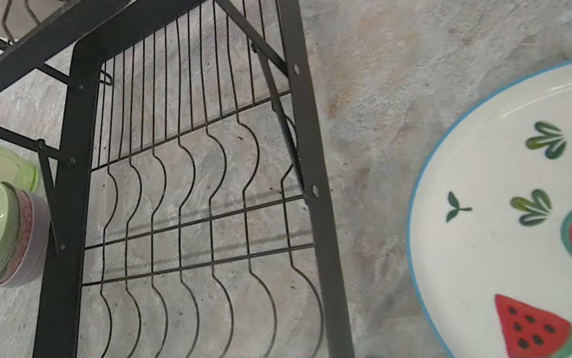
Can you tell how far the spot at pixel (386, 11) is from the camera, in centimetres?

39.1 centimetres.

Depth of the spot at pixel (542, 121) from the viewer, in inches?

12.4 inches.

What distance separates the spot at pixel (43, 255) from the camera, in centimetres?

44.9 centimetres.

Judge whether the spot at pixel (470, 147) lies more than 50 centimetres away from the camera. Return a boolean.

False

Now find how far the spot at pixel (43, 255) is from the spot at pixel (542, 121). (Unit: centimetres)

46.4 centimetres.

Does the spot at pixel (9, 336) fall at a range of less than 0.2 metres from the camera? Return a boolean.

False

